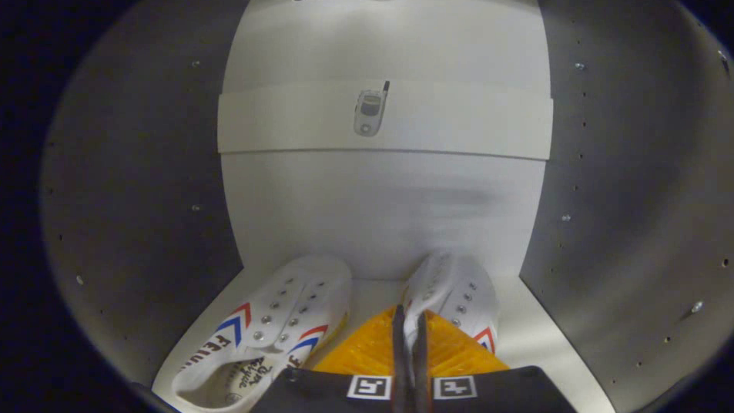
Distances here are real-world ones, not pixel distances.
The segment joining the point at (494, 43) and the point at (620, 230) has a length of 0.221 meters.
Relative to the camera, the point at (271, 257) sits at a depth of 0.280 meters.
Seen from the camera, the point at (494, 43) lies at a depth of 0.172 meters.
